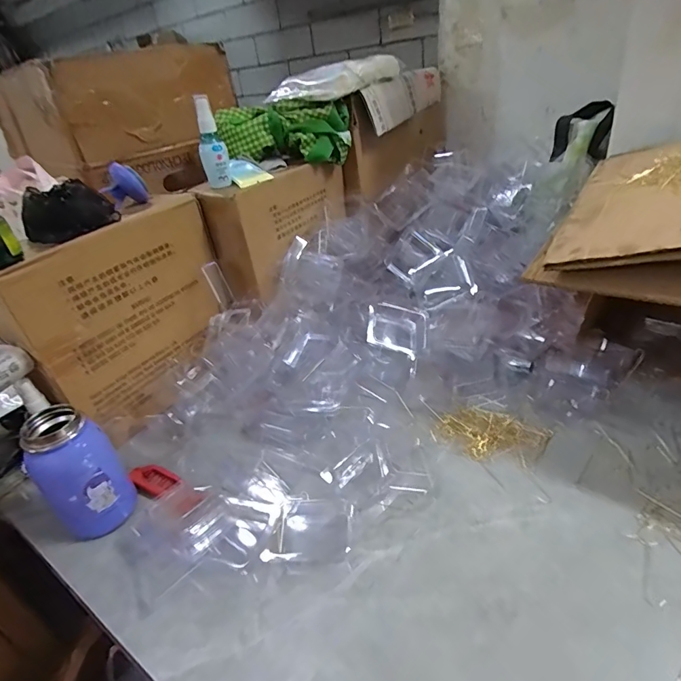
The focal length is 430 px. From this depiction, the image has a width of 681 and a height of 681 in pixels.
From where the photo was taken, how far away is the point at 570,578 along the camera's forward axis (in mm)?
384

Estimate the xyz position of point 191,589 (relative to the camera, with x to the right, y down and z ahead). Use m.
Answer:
(-0.141, 0.235, 0.408)

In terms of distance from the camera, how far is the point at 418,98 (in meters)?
0.857

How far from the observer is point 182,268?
636 millimetres

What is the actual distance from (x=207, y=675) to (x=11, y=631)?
18.35 inches

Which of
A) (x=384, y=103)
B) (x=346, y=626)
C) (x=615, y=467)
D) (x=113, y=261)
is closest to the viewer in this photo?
(x=346, y=626)

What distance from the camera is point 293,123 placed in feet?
2.330

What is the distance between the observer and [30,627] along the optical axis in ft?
2.156

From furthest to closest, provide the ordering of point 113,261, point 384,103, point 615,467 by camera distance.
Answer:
point 384,103
point 113,261
point 615,467

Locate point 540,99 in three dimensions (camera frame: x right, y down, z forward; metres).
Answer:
(0.399, -0.480, 0.861)

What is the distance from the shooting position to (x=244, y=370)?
59.1cm

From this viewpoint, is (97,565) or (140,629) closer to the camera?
(140,629)

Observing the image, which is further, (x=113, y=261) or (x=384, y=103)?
(x=384, y=103)

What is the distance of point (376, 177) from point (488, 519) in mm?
638

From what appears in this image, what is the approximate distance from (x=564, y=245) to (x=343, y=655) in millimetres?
454

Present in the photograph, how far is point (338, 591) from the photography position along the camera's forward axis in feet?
1.305

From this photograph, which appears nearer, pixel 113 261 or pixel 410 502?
pixel 410 502

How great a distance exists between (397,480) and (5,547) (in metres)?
1.055

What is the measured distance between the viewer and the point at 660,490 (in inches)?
17.52

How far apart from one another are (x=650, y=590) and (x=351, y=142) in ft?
2.376

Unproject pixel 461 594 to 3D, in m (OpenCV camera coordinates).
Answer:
(0.107, 0.225, 0.382)

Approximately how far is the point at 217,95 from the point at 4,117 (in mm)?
596

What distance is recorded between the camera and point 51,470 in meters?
0.425
